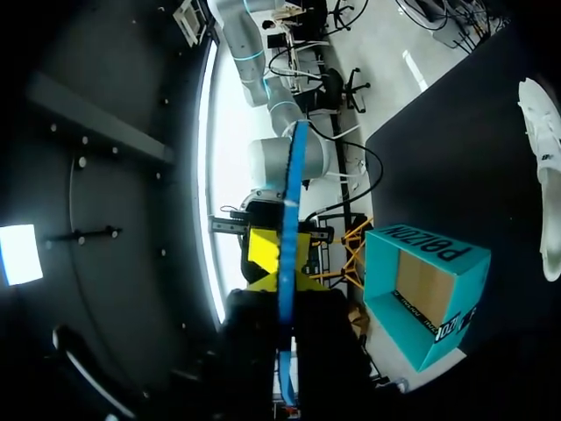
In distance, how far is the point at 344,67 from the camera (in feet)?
7.213

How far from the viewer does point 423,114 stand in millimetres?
370

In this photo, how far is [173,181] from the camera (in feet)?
9.374

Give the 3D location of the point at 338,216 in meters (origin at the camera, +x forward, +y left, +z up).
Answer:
(2.960, -0.895, -0.168)

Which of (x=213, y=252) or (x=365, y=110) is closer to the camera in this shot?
(x=365, y=110)

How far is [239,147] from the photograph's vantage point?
3028 mm

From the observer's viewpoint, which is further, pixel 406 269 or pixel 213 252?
pixel 213 252

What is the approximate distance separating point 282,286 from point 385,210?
0.757 metres

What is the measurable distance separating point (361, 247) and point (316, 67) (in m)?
3.414

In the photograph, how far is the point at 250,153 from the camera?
36.4 cm

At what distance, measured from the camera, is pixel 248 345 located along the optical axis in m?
0.057

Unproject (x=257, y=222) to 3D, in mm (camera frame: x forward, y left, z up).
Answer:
(203, 30, -18)

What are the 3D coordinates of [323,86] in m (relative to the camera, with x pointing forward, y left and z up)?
(2.326, -0.580, 1.806)

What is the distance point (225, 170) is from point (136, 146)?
5.270 feet

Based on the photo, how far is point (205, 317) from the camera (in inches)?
111.40

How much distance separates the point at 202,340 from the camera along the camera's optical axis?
2706mm

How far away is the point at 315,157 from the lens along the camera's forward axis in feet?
1.239

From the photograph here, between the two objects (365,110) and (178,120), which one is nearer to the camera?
(365,110)

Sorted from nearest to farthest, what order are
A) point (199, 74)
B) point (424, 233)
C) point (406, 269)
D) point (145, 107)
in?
point (424, 233) < point (406, 269) < point (145, 107) < point (199, 74)

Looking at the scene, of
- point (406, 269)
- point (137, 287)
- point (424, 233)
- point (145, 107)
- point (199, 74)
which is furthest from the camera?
point (199, 74)

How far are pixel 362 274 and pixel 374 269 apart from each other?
217.5 cm

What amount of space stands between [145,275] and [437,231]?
3271mm

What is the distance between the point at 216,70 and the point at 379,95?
10.904ft
